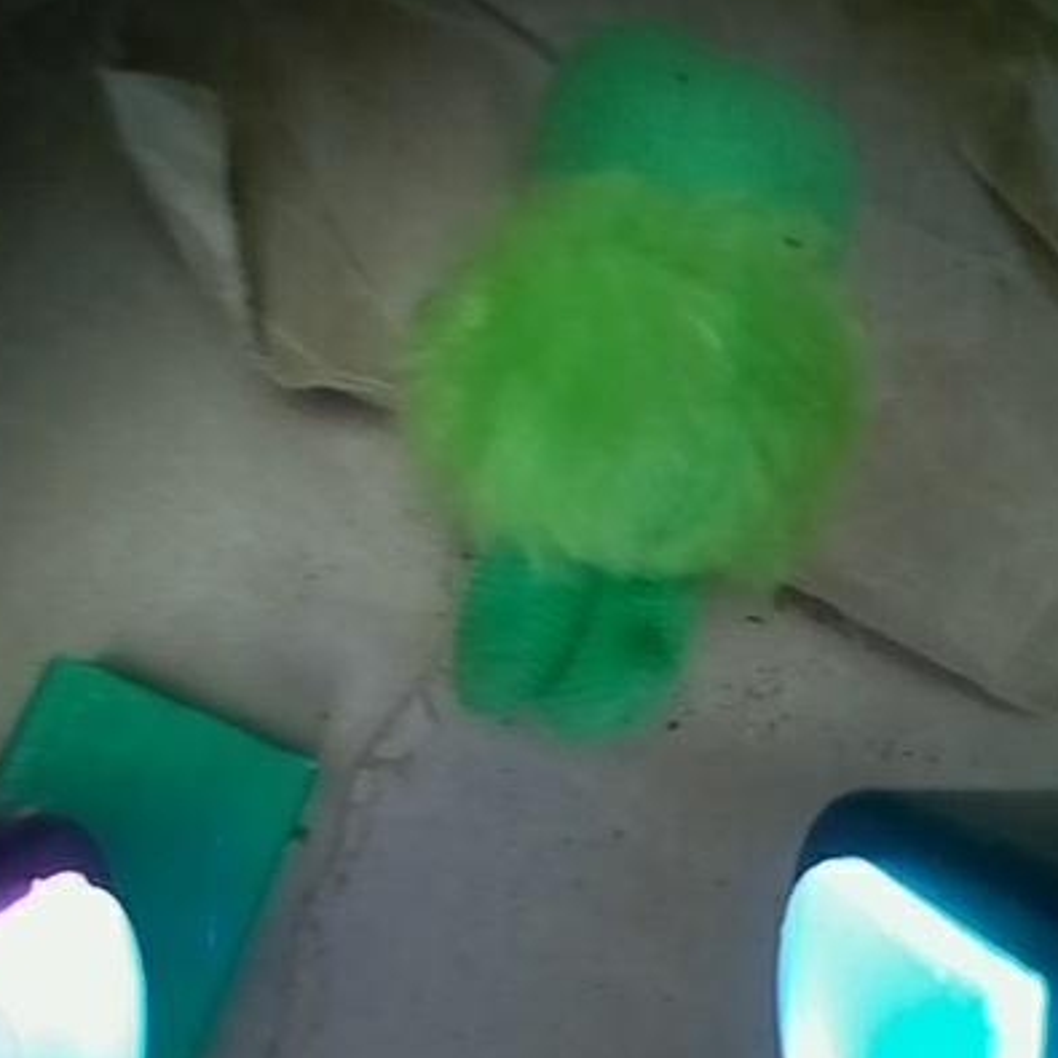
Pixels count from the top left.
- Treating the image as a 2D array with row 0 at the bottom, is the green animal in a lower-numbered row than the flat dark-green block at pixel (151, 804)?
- No
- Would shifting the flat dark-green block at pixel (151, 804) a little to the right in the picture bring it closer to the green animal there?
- Yes
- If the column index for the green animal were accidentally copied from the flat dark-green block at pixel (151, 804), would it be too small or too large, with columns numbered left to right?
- Too small
